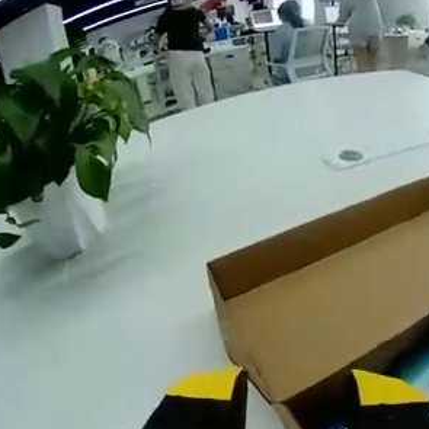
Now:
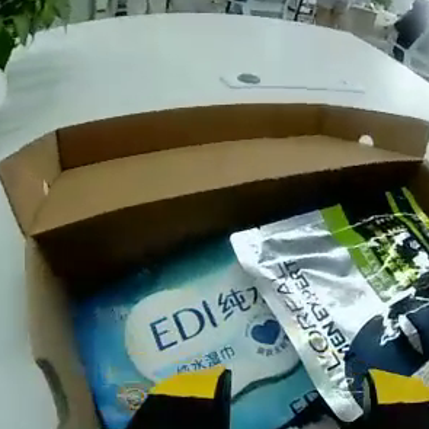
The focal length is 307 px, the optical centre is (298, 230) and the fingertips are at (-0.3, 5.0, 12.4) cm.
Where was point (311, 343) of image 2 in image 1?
out of view
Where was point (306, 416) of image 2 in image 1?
out of view
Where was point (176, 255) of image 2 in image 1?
[394, 369]
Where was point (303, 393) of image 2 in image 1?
out of view
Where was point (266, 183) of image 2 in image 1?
out of view
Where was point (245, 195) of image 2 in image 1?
out of view
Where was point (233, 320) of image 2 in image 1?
out of view
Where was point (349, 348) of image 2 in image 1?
out of view
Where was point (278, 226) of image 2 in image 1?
out of view
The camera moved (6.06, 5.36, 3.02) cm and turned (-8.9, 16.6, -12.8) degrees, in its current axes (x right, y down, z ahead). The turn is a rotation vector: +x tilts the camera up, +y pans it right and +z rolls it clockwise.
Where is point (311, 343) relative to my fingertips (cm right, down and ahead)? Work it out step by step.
In image 1: out of view, so can't triangulate
Depth ≈ 14.2 cm
Right of the camera ≈ 0.7 cm
Down from the camera ≈ 5.5 cm
Offset = (right, down, depth) - fingertips = (0.7, 5.5, 14.2) - (-0.3, 5.0, 12.4) = (1.0, 0.5, 1.8) cm
Between the fingers? no
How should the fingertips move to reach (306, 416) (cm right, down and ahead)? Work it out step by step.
In image 1: out of view, so can't triangulate
Depth ≈ 14.5 cm
Right of the camera ≈ 0.4 cm
Down from the camera ≈ 10.1 cm
Offset = (right, down, depth) - fingertips = (0.4, 10.1, 14.5) - (-0.3, 5.0, 12.4) = (0.7, 5.1, 2.1) cm
Between the fingers? no
